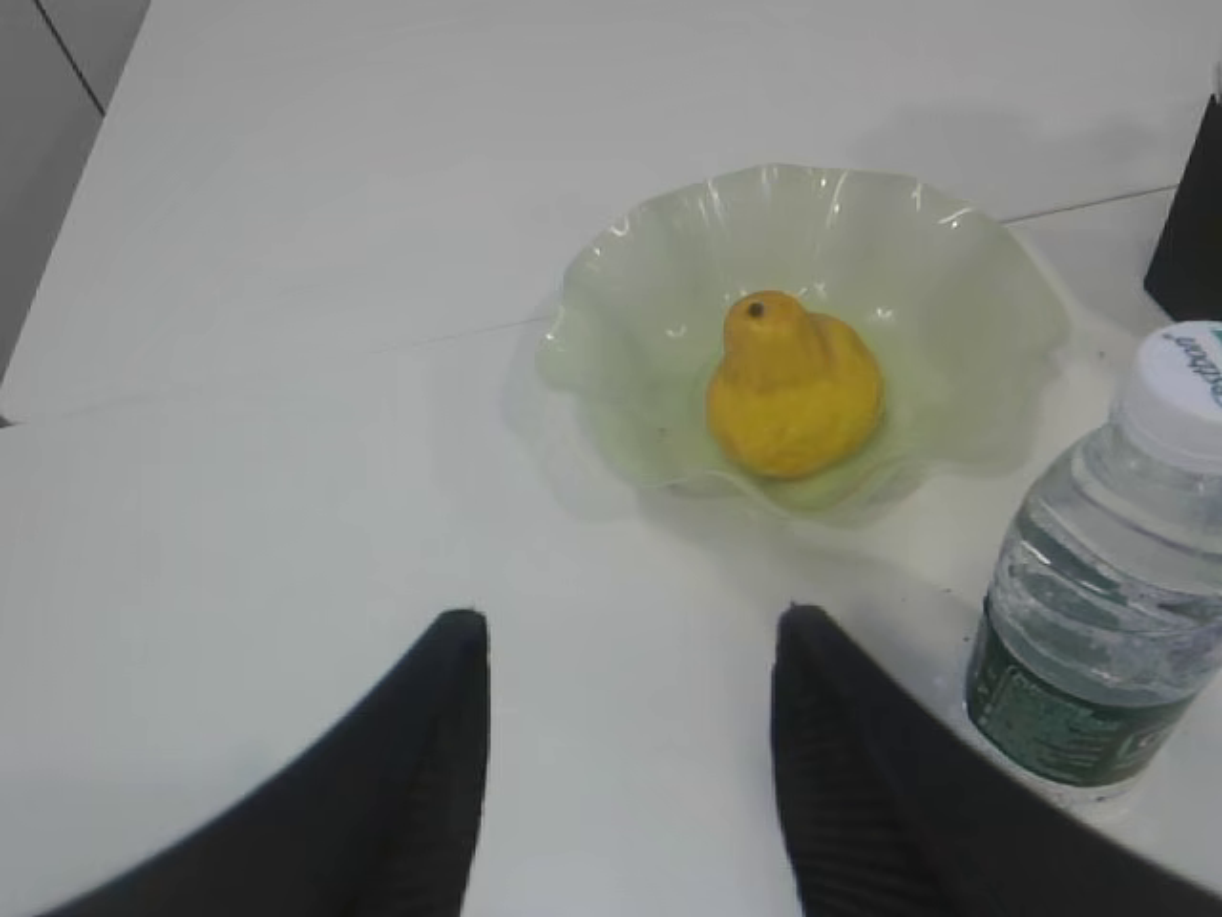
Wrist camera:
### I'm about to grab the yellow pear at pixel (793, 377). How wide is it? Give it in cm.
Side to side, the width of the yellow pear at pixel (793, 377) is about 7.1 centimetres.

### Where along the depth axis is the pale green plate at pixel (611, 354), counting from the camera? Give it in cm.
The pale green plate at pixel (611, 354) is at a depth of 45.0 centimetres.

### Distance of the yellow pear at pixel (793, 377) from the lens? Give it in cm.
Along the camera's viewing axis, the yellow pear at pixel (793, 377) is 37.2 centimetres out.

